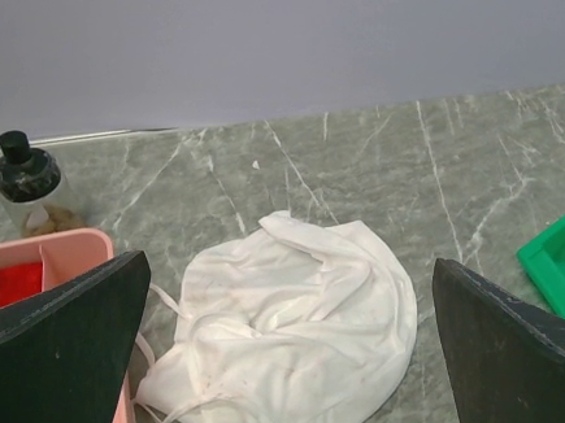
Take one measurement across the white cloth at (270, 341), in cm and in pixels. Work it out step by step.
True span ≈ 22.6 cm
Edges: (177, 326), (406, 365)
Span in the image = √((406 - 177)² + (365 - 326)²) = 232 px
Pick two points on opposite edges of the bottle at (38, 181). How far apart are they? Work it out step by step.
True span ≈ 6.2 cm
Edges: (2, 204), (59, 170)
Span in the image = √((59 - 2)² + (204 - 170)²) = 66 px
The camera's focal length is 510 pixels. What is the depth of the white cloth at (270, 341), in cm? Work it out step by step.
Depth = focal length · true span / span in the image = 510 · 22.6 / 232 = 49.7 cm
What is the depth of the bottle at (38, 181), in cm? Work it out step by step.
Depth = focal length · true span / span in the image = 510 · 6.2 / 66 = 47.9 cm
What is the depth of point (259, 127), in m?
0.724
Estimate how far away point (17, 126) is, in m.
0.665
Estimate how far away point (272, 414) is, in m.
0.442
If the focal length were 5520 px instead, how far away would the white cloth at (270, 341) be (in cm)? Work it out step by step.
Depth = focal length · true span / span in the image = 5520 · 22.6 / 232 = 537.7 cm
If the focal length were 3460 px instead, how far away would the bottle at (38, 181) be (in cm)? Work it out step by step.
Depth = focal length · true span / span in the image = 3460 · 6.2 / 66 = 325.0 cm
